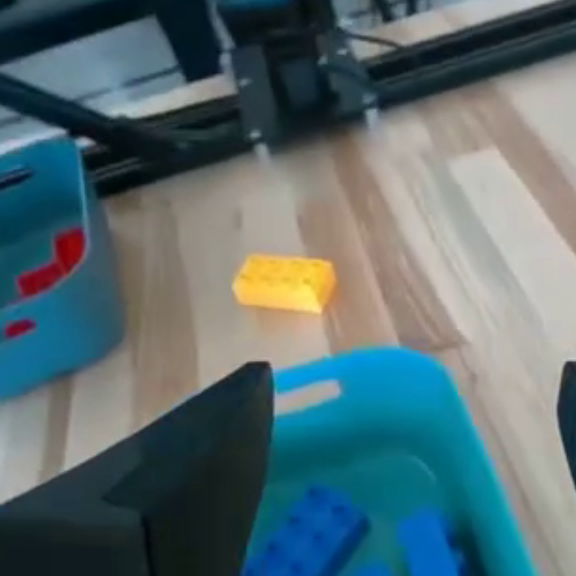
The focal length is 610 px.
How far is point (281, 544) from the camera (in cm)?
28.7
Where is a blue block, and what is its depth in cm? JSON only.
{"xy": [290, 571], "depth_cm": 27.8}
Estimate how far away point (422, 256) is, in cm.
43.5
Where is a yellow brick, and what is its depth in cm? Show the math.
Pixel: (287, 283)
Edges: (234, 278), (333, 287)
Apparent size = sqrt((333 - 234)^2 + (287 - 278)^2) = 99 px
Physical size: about 7.0 cm
Depth = focal length * physical size / apparent size = 610 * 7.0 / 99 = 43.1 cm
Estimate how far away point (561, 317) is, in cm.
37.5
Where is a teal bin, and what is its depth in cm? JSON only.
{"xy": [19, 319], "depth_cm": 36.9}
